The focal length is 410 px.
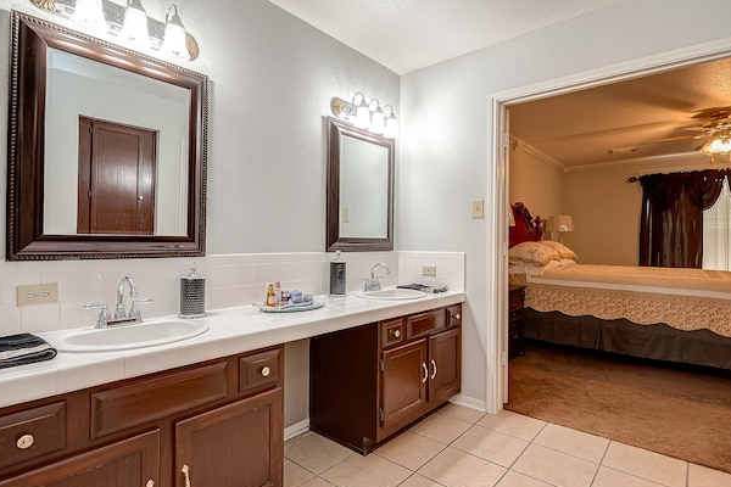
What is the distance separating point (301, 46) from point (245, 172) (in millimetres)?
898

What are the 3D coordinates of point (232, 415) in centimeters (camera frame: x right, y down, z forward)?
(-48, 62, 147)

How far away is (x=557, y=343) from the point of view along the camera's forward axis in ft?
14.0

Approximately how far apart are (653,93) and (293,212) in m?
3.34

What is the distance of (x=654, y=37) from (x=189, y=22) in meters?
2.37

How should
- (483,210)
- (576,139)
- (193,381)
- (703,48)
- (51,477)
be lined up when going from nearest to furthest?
(51,477) < (193,381) < (703,48) < (483,210) < (576,139)

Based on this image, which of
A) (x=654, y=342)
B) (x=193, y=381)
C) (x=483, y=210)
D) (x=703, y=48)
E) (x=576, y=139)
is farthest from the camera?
(x=576, y=139)

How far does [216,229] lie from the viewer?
2.00m

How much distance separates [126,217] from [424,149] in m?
2.08

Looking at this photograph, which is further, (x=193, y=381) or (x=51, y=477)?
(x=193, y=381)

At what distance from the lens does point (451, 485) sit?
1918 mm

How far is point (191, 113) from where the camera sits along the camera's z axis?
1.88 m

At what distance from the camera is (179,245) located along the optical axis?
6.06ft

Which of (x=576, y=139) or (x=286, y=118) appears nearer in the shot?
(x=286, y=118)

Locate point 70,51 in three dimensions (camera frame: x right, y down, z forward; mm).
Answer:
(-1119, -727, 1514)

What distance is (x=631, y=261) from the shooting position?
6517 millimetres

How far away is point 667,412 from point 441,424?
5.14ft

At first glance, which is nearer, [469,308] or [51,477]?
[51,477]

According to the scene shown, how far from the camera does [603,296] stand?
12.8ft

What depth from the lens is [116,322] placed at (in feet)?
5.20

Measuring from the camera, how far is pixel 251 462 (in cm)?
155

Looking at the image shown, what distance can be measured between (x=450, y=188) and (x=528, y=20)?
3.68ft

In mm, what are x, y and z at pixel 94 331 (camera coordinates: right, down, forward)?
(-1000, 325, 1488)
